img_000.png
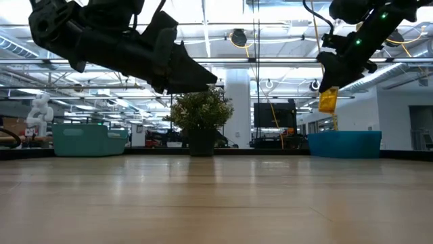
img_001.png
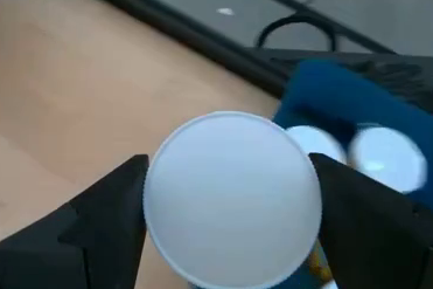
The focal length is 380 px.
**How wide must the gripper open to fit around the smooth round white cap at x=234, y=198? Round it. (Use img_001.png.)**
4 centimeters.

